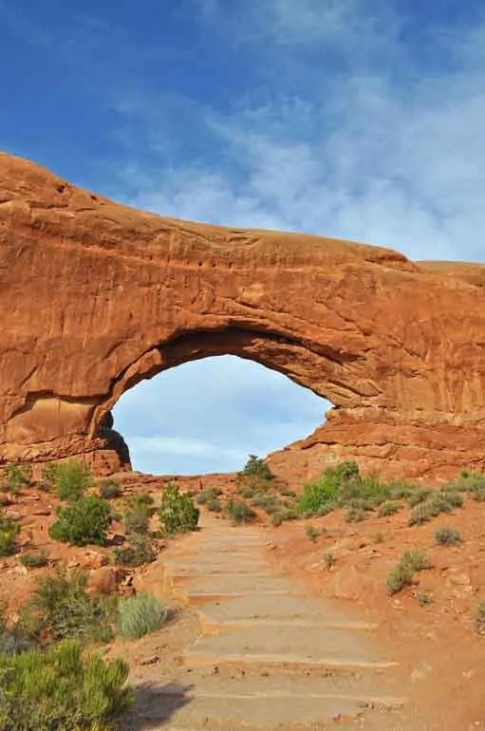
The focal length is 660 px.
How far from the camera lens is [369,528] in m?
10.6

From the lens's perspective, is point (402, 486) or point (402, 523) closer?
point (402, 523)

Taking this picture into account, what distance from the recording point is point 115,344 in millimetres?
24938

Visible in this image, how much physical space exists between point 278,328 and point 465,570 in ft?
65.8

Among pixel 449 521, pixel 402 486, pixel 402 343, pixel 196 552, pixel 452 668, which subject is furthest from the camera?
pixel 402 343

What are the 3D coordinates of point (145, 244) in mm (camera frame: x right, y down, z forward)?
(-3795, -4744, 25719)

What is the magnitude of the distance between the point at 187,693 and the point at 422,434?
23322mm

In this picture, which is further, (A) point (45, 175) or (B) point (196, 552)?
(A) point (45, 175)

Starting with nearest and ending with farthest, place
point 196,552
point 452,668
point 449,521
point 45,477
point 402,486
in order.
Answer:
1. point 452,668
2. point 449,521
3. point 196,552
4. point 402,486
5. point 45,477

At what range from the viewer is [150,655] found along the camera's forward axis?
6.22 metres

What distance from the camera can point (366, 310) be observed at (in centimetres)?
2755

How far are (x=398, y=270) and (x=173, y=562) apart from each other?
21.5m

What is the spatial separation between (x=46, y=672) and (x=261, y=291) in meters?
23.2

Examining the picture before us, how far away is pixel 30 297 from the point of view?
23.9m

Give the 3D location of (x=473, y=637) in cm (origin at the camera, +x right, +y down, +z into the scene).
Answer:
(207, 244, 588)

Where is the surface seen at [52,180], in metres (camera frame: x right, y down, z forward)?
(-7.15, -6.96, 24.72)

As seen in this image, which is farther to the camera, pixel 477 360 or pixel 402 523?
pixel 477 360

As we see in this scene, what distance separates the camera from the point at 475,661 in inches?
212

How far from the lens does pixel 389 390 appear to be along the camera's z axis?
90.6 feet

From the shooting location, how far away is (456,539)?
26.8ft

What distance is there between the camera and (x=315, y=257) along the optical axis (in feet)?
90.8

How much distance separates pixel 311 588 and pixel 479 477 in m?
9.00

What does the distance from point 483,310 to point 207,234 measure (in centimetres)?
1257
